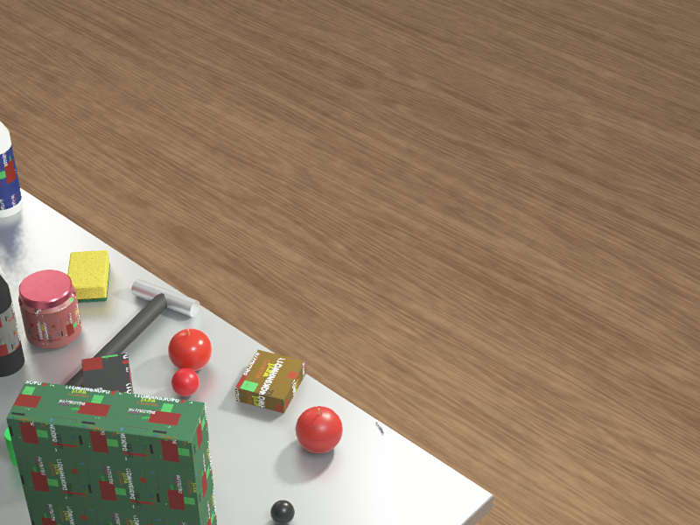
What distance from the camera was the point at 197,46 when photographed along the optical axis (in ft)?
13.157

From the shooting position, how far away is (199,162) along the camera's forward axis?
348.7 centimetres

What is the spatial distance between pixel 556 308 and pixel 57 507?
1792mm

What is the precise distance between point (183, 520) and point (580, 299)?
5.908 ft

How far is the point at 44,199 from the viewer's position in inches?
131.67

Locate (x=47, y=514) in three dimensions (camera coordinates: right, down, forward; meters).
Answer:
(-0.354, 0.295, 1.441)

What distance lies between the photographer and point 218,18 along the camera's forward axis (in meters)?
4.162

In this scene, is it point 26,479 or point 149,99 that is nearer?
point 26,479

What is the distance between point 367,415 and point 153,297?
40.3 centimetres

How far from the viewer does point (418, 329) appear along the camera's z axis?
2.938 meters

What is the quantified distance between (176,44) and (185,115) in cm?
44.7

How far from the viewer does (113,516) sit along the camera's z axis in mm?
1424

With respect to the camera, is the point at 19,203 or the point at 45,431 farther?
the point at 19,203

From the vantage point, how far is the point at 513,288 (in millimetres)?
3060

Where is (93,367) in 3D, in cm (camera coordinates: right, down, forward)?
(-35.3, 14.5, 169.1)

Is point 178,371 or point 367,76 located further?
point 367,76

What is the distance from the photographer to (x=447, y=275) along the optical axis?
10.166 feet
